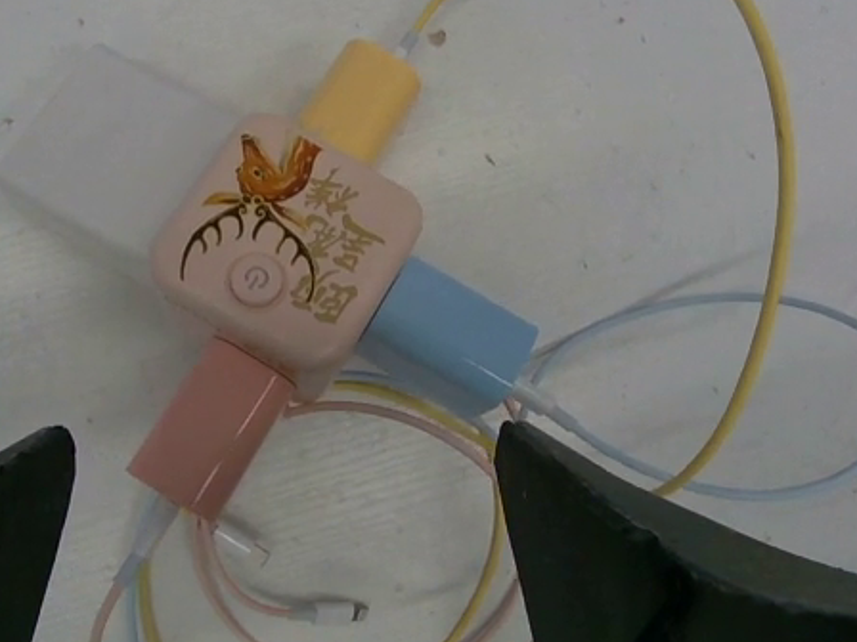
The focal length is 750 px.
Would the pink square socket block remain out ahead of the end effector after it moves 6 in forward? Yes or no?
no
